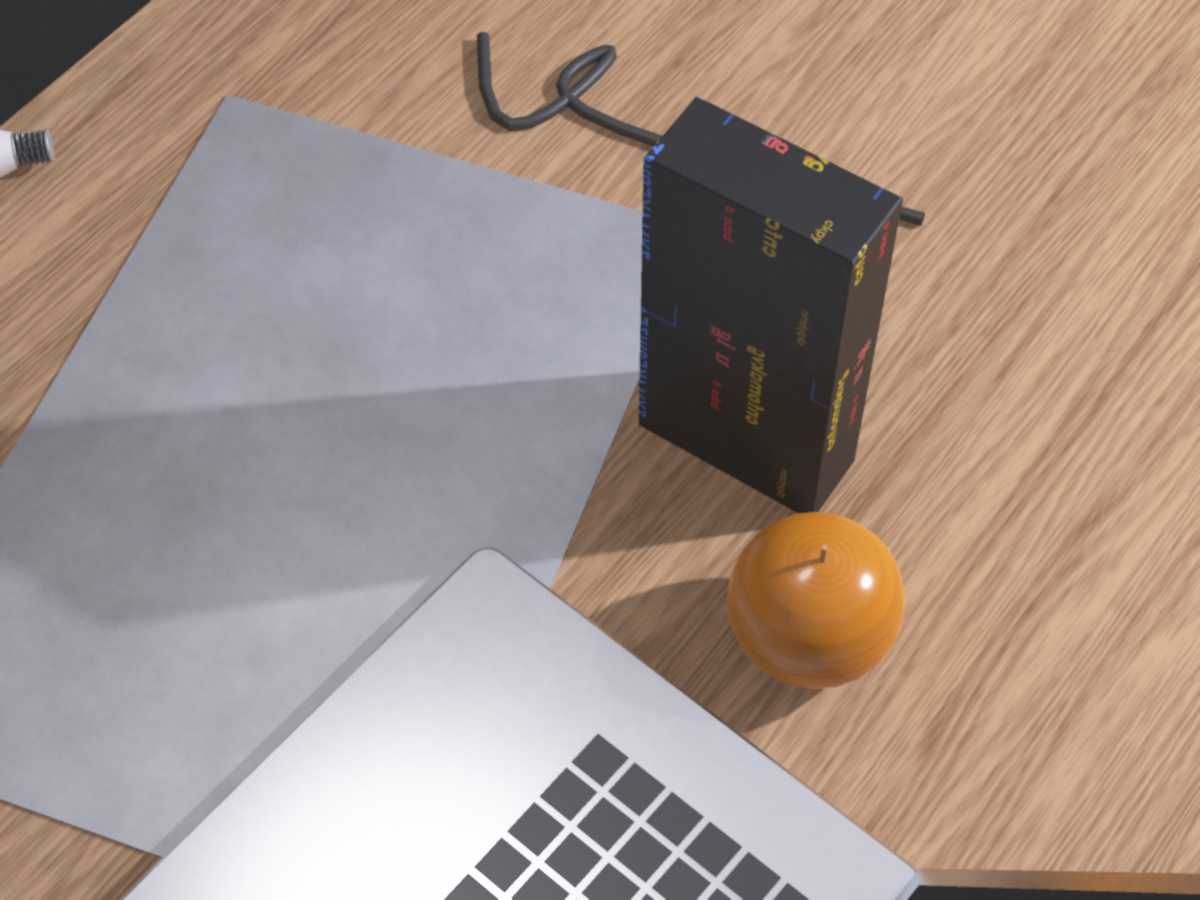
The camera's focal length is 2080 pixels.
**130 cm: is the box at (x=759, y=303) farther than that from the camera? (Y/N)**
N.

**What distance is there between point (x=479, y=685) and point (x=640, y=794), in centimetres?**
8.0 cm.

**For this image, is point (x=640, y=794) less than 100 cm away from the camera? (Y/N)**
Y.

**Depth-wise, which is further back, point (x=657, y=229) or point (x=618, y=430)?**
Point (x=618, y=430).

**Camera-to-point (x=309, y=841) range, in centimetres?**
80.2 cm.

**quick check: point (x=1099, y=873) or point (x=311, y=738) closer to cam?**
Point (x=1099, y=873).

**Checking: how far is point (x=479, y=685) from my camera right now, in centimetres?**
83.7 cm.

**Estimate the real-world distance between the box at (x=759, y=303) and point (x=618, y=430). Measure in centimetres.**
14.5 cm.

